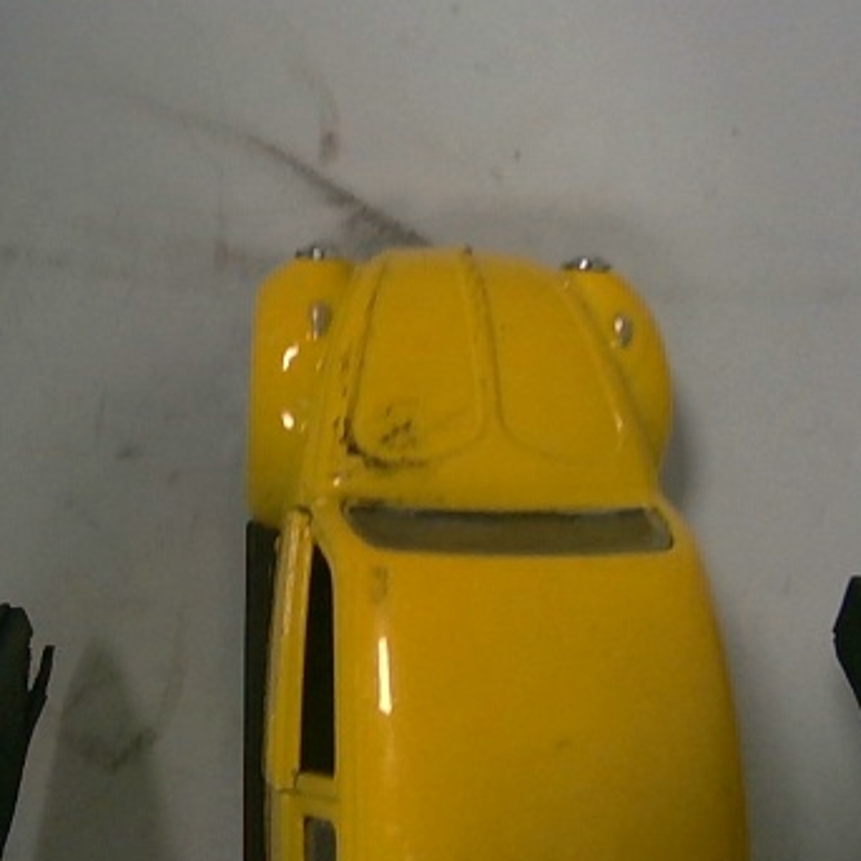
The separation between the fingertips and the toy @ [495, 779] measures 2.5 centimetres.
